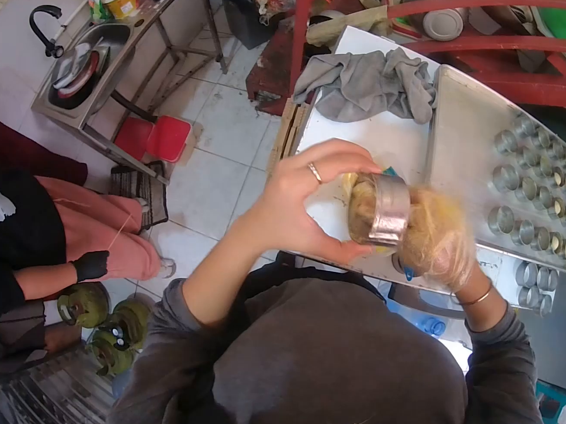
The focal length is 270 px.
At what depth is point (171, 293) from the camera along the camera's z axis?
0.288 meters

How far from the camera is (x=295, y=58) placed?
0.810m

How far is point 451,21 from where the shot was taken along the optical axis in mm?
450

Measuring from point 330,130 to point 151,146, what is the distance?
3.343 feet

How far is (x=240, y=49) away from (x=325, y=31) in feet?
3.055

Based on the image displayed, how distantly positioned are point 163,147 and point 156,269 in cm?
57.8

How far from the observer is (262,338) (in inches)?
8.15

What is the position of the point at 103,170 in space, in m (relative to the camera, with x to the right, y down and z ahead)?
(-0.983, -0.202, 1.187)

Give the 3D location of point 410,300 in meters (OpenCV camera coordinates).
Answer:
(0.240, 0.176, 0.453)

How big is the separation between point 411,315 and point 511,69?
94.4cm

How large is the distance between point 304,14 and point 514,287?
3.087 feet

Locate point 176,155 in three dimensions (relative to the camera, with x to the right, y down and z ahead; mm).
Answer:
(-509, -255, 1162)

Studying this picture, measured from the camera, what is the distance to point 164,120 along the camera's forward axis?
45.91 inches

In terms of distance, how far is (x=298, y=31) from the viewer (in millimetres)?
706

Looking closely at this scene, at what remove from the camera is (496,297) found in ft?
0.784

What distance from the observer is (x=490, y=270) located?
443 millimetres

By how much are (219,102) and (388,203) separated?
138.0 centimetres

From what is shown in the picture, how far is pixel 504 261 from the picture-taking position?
0.441 metres
